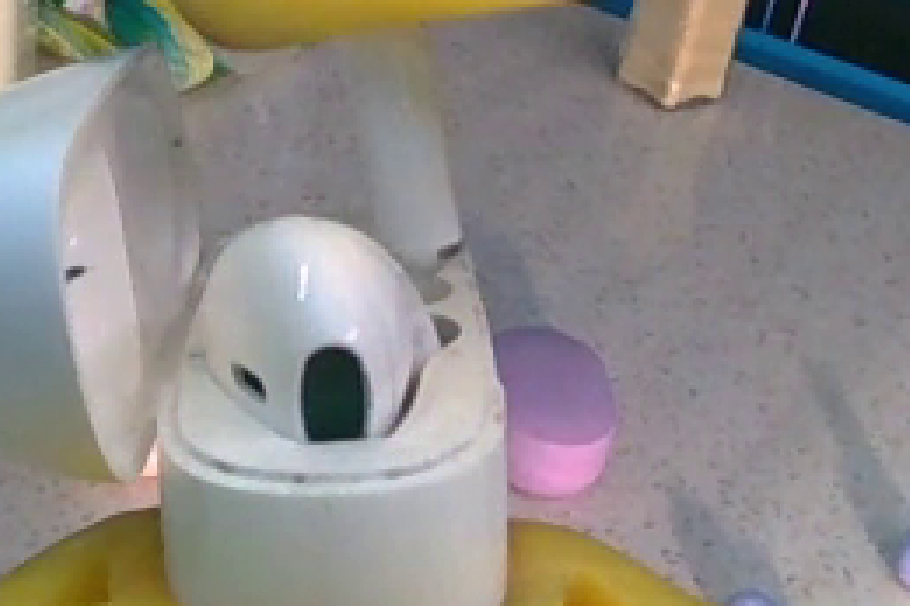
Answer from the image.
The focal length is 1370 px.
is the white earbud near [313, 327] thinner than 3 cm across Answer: yes
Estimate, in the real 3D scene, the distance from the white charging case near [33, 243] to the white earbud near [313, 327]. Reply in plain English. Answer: About 2.3 cm, straight-line.
